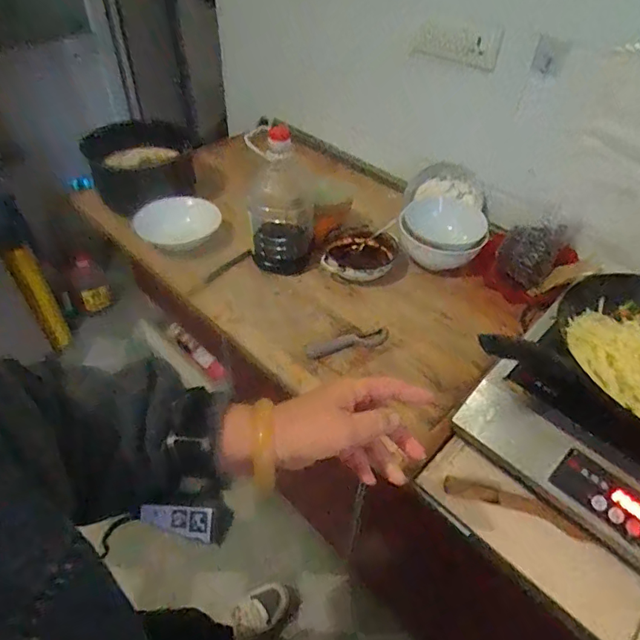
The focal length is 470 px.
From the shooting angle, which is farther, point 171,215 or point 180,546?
point 180,546

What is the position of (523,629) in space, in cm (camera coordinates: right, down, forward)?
(49.8, 75.6, 114.9)

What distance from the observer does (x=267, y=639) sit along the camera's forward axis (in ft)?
4.20

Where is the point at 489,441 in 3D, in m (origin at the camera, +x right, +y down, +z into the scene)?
(0.238, 0.171, 0.660)

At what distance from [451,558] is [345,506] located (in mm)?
318

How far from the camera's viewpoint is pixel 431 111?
1049 millimetres

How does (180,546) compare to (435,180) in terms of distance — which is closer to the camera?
(435,180)

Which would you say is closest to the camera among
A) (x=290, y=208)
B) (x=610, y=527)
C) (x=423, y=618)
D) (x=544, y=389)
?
(x=610, y=527)

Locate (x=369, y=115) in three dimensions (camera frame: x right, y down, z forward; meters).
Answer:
(0.112, -0.459, 1.055)

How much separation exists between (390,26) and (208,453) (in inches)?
33.82

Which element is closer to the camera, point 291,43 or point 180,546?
point 291,43

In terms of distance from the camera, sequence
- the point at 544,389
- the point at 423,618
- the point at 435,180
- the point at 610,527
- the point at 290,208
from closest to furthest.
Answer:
the point at 610,527, the point at 544,389, the point at 290,208, the point at 435,180, the point at 423,618

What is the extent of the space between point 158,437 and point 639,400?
24.74 inches

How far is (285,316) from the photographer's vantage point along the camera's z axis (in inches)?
35.74

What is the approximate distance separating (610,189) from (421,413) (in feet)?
1.99

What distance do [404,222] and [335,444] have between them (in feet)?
2.22

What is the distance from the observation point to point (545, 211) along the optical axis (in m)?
0.99

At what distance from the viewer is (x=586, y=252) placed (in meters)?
0.97

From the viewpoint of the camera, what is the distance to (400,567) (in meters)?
1.31

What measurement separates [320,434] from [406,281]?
2.140 feet

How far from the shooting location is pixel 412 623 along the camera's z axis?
1253 mm

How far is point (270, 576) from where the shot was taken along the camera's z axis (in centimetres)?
135.0

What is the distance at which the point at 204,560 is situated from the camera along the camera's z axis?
1.35 meters
